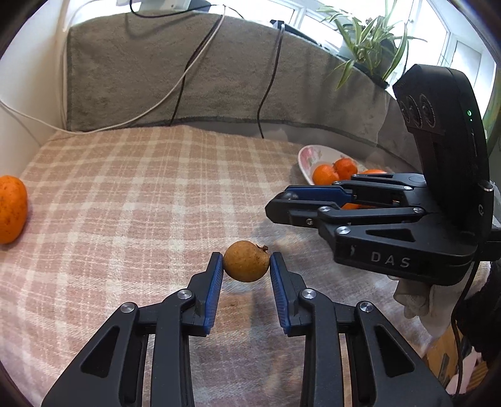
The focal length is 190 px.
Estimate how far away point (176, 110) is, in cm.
25.7
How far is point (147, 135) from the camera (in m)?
0.237
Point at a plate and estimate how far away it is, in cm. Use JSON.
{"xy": [312, 156], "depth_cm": 26.6}
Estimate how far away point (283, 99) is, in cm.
29.4
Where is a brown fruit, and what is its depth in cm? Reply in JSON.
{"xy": [246, 262], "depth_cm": 10.9}
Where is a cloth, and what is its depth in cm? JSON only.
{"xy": [131, 211], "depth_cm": 15.3}
